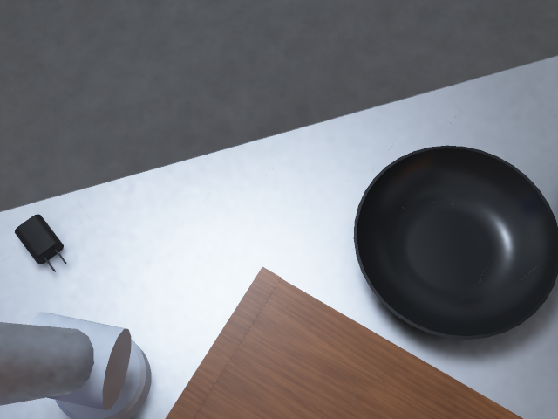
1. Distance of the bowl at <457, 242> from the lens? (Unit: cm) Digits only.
71.1
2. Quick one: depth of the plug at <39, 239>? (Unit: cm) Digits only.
70.1
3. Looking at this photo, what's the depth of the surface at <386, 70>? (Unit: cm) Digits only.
177.7
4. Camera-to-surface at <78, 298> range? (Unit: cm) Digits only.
70.0
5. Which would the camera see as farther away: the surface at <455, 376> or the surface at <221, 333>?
surface at <455, 376>
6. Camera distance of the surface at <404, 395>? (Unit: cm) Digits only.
45.5
